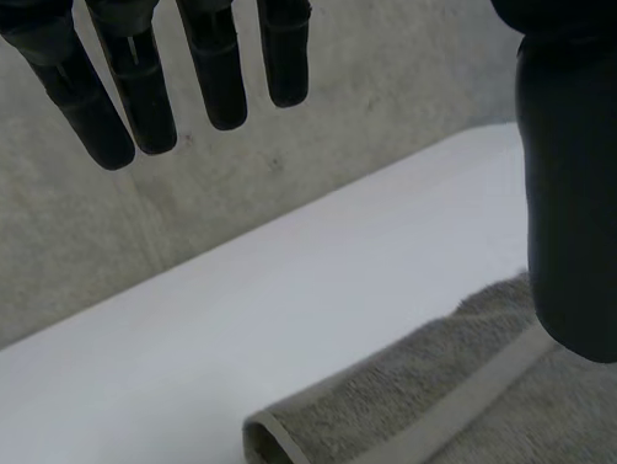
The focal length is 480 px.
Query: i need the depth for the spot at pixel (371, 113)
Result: 81.1 cm from the camera.
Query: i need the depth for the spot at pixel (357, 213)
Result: 65.8 cm from the camera.
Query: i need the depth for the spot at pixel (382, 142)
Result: 83.4 cm from the camera.
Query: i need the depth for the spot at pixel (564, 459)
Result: 20.7 cm from the camera.
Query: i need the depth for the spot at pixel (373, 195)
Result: 71.7 cm from the camera.
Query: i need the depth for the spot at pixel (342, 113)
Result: 77.6 cm from the camera.
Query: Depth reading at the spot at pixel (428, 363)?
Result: Maybe 27.7 cm.
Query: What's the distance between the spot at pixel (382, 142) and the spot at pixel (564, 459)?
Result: About 67.5 cm.
